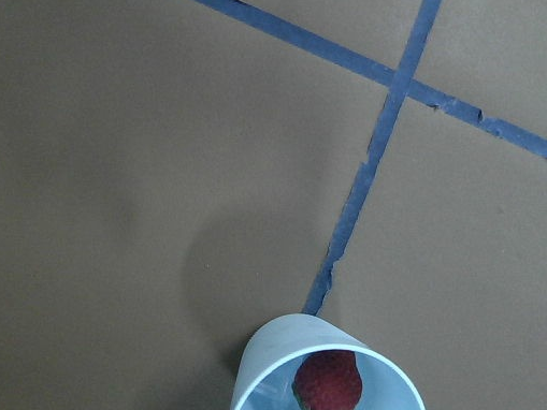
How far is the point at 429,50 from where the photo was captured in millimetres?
265

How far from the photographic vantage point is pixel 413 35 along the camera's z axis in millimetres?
264

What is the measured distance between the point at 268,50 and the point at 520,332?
210mm

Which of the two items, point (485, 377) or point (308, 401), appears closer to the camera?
point (308, 401)

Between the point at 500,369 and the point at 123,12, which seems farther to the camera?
the point at 500,369

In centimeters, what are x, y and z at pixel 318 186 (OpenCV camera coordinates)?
(2.4, -1.0, 26.3)

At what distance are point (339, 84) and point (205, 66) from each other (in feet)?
0.228

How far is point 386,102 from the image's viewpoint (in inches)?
10.40

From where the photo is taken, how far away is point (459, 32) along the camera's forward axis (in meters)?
0.266

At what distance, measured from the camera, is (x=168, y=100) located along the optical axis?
0.254 m

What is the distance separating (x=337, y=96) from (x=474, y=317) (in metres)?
0.144

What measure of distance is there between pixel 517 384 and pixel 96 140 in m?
0.265

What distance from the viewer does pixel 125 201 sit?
0.254 metres

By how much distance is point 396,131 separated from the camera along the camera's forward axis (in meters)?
0.266

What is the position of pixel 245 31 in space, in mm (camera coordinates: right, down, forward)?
(-14, -89, 256)

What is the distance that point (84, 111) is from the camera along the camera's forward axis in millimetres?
250

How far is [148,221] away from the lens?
256 millimetres

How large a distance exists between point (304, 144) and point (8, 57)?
0.150 metres

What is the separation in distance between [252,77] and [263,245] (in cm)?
8.7

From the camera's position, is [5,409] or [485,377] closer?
[5,409]

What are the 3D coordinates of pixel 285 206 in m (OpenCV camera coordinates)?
(0.006, 0.001, 0.262)
